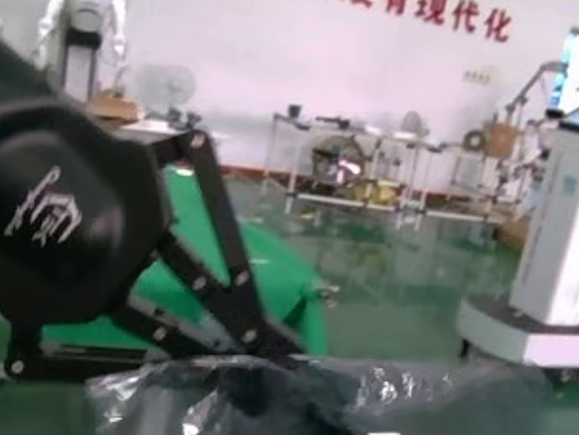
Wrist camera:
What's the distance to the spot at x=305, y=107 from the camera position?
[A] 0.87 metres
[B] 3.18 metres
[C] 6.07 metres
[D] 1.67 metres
C
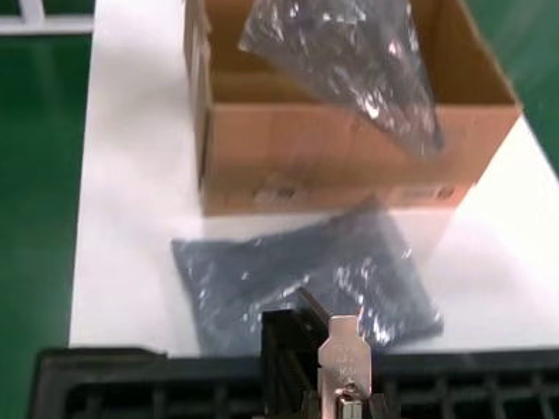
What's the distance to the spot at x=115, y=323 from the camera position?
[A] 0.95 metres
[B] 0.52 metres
B
